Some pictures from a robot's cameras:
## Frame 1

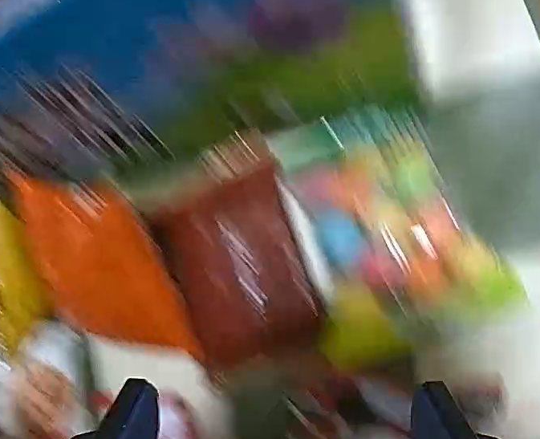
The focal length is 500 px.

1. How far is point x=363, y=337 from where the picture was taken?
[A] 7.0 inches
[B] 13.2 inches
A
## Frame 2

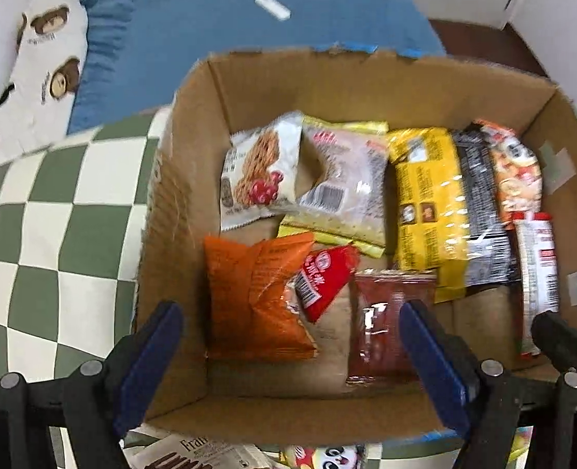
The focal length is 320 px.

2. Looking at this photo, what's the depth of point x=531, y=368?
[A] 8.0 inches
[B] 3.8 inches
A
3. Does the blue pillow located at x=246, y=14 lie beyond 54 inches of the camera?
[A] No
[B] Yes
A
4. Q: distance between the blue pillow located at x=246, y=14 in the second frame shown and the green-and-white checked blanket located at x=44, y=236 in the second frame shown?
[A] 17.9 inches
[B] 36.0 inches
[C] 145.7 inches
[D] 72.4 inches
B
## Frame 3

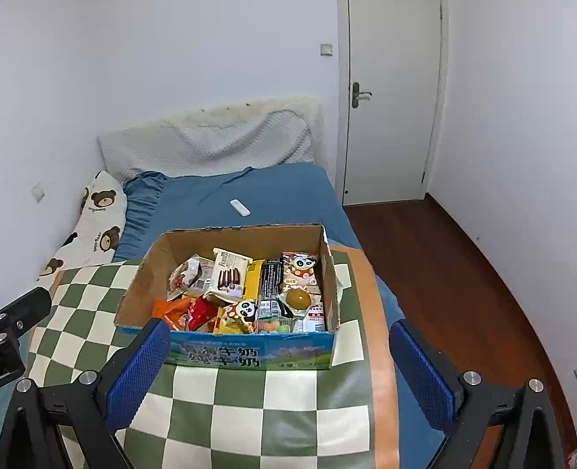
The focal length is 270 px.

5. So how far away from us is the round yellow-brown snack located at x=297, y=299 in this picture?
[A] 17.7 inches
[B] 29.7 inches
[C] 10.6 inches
A
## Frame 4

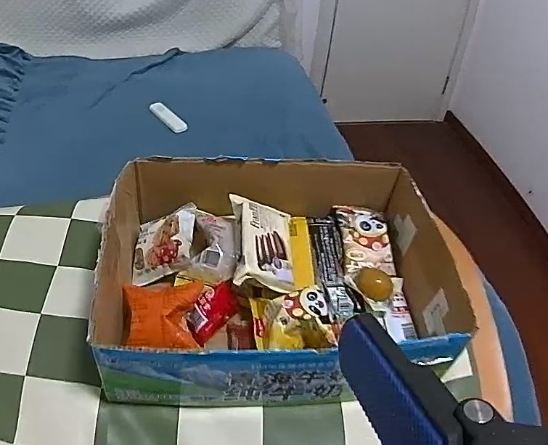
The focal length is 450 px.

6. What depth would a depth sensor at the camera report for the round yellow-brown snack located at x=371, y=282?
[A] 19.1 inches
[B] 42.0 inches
A
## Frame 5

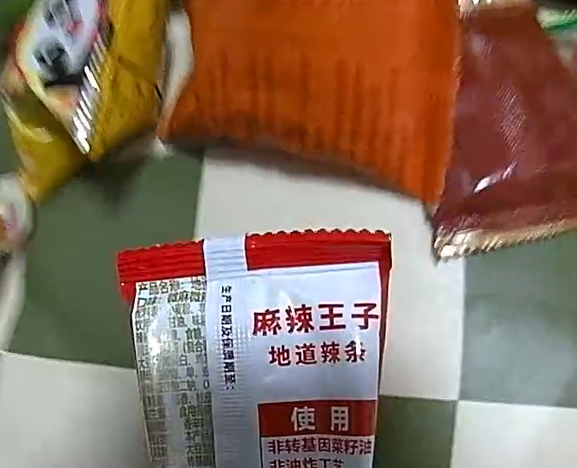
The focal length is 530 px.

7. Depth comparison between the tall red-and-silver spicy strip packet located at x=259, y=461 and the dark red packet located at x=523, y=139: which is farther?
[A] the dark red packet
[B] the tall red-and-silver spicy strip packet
A
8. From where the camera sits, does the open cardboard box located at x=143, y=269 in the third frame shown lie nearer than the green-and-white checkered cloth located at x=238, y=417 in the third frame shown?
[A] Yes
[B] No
B
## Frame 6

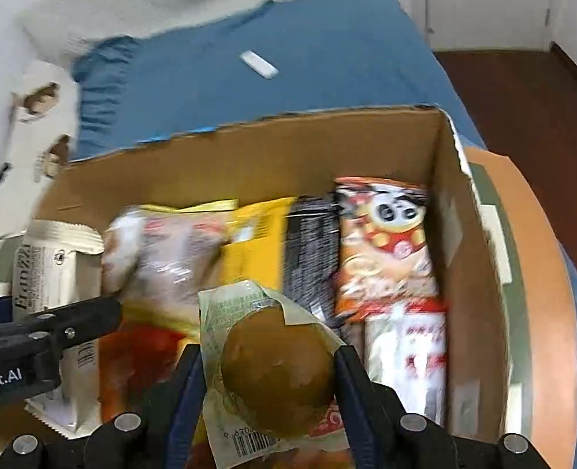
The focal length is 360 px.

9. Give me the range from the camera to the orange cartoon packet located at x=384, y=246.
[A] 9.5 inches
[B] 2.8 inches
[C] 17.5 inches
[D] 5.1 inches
A
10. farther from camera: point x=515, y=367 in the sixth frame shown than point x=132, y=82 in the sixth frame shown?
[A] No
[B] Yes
A
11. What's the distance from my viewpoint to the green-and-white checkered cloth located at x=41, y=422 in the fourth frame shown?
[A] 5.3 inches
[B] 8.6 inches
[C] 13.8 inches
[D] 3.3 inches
C
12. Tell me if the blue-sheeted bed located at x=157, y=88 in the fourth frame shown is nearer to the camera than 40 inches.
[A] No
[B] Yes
A
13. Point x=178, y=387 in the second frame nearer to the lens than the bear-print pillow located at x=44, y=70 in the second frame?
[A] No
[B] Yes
B
